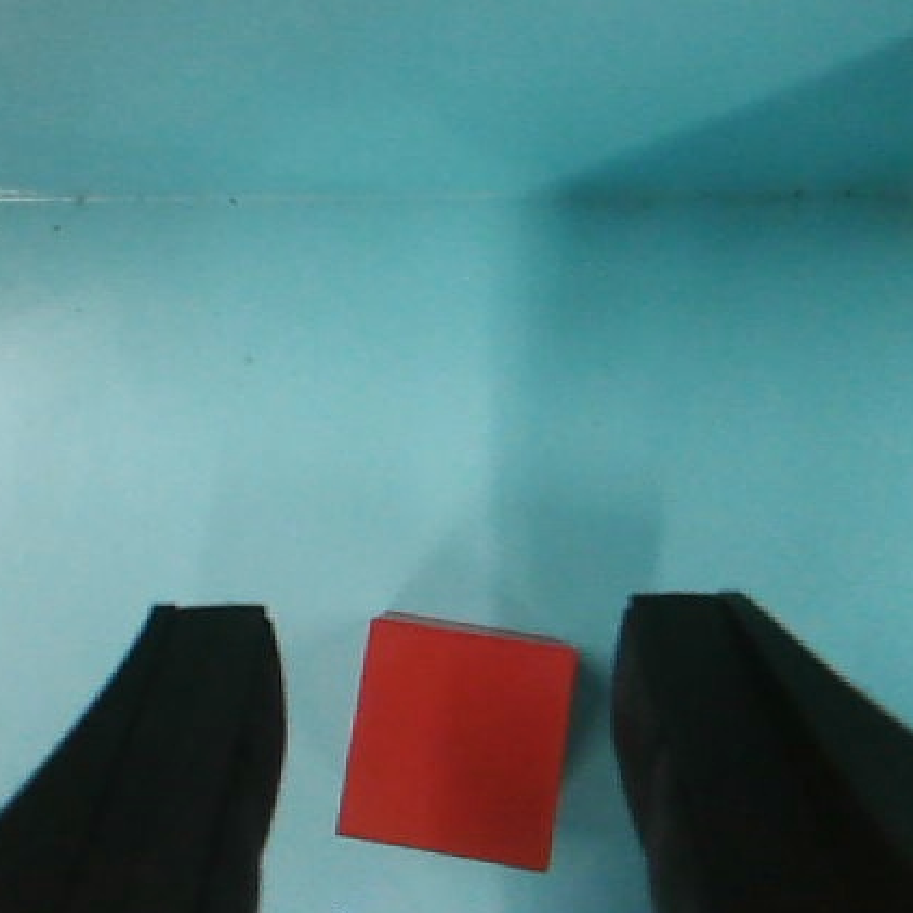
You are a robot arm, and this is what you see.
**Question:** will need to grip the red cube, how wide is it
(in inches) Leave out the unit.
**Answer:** 1.3

